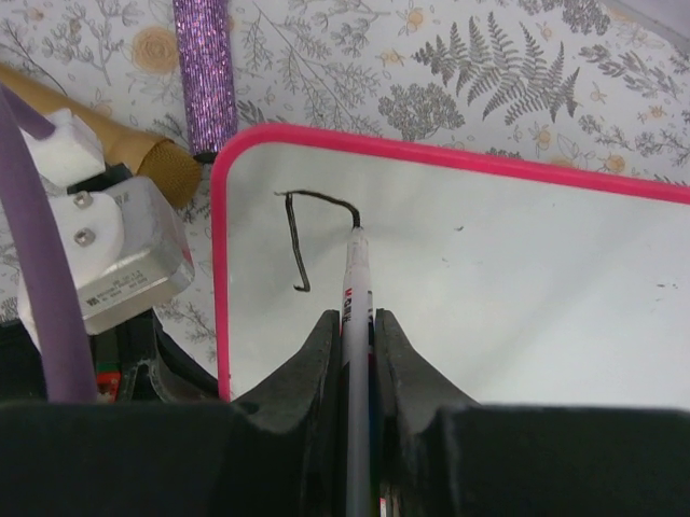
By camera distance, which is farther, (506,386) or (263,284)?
(506,386)

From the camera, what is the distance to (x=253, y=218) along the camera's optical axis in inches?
7.42

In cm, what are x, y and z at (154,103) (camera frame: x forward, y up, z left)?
(37.5, 12.3, 15.1)

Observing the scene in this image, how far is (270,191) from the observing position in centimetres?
18.1

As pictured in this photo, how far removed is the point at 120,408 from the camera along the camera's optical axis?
0.115 ft

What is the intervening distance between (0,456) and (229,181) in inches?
5.77

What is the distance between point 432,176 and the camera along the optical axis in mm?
180

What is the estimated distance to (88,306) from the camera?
6.10 inches

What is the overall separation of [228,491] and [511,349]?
0.737ft

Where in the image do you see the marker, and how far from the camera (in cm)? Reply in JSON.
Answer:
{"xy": [357, 281], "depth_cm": 14.1}

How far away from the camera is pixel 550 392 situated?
0.26 metres

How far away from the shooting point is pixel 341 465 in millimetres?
86

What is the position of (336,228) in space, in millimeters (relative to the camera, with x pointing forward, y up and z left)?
(193, 12, 3)

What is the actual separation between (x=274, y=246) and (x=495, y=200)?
93 millimetres

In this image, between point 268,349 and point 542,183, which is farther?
point 268,349

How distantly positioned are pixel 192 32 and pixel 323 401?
349mm

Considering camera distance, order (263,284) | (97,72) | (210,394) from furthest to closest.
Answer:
(97,72) > (210,394) > (263,284)

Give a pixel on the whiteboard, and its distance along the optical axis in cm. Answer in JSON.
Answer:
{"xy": [546, 281], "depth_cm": 21.3}

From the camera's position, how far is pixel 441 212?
19.0cm
